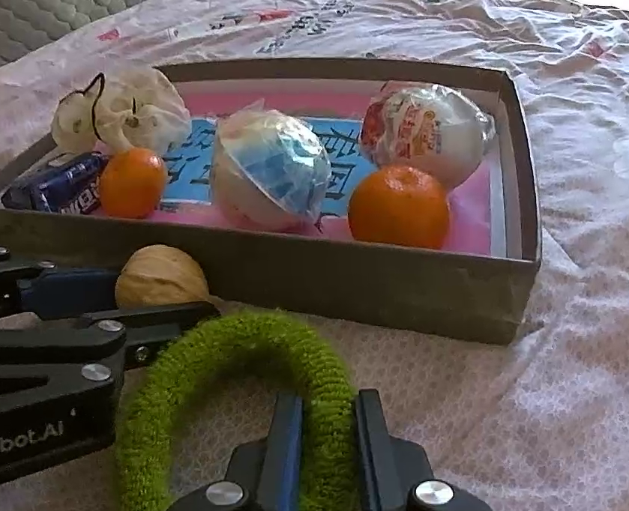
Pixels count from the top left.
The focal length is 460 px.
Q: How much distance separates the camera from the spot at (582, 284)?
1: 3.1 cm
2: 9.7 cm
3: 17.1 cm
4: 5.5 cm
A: 3: 17.1 cm
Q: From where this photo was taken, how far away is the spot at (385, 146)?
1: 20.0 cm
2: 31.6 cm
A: 1: 20.0 cm
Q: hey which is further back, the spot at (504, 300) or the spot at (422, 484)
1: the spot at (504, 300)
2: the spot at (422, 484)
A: 1: the spot at (504, 300)
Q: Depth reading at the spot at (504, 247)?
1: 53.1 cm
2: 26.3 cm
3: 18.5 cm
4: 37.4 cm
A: 3: 18.5 cm
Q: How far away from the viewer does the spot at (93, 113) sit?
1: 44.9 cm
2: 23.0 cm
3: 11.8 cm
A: 2: 23.0 cm
